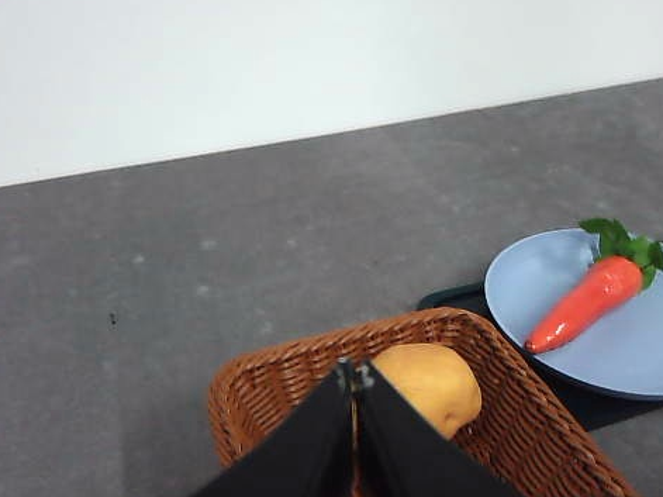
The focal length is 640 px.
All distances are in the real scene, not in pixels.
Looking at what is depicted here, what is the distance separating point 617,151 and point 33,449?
0.708 metres

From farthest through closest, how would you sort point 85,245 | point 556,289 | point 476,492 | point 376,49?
point 376,49
point 85,245
point 556,289
point 476,492

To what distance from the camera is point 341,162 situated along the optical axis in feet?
2.582

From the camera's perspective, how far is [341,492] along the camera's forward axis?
0.108m

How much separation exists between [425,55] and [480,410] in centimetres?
55.8

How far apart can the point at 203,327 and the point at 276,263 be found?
10.5 centimetres

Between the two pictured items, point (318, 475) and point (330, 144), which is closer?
point (318, 475)

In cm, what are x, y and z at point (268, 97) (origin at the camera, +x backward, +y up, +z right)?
(-80.2, 18.8, -7.9)

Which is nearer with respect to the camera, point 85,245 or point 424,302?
point 424,302

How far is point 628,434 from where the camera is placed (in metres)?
0.434

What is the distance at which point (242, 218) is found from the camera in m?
0.681

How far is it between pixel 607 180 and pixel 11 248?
643 millimetres

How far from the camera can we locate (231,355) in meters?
0.512

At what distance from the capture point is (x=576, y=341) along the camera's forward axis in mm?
506

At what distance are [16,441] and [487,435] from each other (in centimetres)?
31.9

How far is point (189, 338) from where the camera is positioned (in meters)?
0.529

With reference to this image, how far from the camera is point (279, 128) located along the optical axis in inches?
32.69

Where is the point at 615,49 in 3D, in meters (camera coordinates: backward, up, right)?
(-0.946, 0.296, 0.424)

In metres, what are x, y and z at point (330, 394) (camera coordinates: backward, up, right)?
(-0.113, -0.026, 0.000)

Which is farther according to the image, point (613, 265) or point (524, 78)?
point (524, 78)

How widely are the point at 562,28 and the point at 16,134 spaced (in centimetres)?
71.7

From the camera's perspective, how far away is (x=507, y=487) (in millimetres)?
83

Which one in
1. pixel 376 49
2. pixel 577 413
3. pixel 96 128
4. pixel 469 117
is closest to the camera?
pixel 577 413
